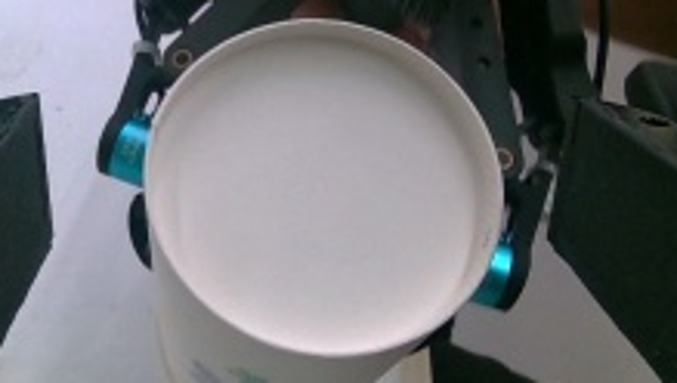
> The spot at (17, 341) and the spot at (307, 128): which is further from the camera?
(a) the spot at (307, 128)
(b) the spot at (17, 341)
b
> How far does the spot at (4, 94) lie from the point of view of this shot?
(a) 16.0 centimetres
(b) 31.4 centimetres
b
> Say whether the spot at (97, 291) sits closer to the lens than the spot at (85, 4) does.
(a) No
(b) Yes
b
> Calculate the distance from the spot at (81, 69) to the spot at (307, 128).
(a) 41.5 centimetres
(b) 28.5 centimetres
b
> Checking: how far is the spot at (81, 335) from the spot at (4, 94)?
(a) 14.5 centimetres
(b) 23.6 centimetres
a
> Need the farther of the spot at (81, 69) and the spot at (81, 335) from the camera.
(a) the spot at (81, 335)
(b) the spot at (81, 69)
b
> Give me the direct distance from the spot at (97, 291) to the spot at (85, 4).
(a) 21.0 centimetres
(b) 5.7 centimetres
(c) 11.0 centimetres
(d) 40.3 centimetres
a
